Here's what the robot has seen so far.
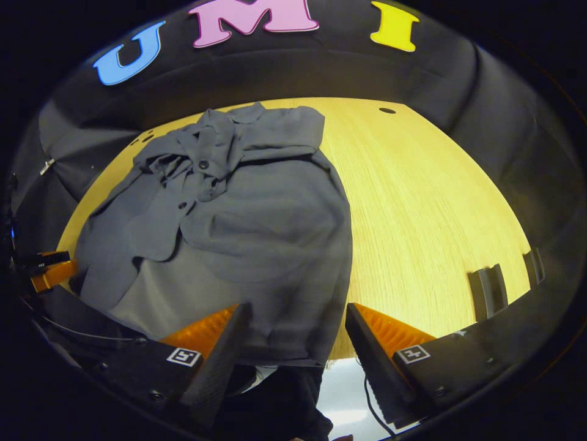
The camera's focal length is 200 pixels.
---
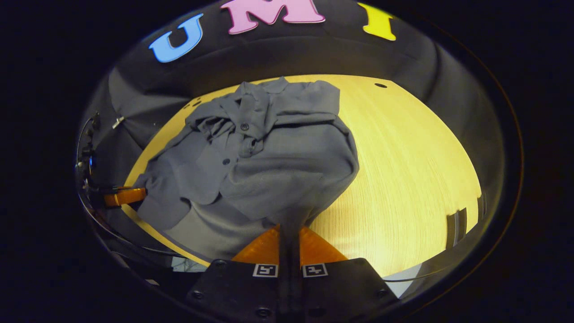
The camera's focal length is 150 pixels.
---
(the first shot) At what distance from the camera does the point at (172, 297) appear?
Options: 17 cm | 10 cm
17 cm
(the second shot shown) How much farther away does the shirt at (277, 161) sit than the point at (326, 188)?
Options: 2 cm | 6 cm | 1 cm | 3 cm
3 cm
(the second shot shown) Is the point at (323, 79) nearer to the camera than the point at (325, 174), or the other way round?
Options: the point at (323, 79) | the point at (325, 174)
the point at (325, 174)
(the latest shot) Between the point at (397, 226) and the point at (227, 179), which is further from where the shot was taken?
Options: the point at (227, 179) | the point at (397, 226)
the point at (227, 179)
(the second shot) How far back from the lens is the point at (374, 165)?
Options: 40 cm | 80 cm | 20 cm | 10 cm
20 cm
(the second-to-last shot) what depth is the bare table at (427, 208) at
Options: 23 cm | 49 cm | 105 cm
23 cm
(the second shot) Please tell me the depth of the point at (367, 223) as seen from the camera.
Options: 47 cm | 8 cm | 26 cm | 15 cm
15 cm
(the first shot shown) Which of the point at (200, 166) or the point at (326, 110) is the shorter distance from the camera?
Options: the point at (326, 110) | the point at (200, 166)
the point at (200, 166)
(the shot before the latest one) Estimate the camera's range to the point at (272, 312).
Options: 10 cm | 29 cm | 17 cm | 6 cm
17 cm
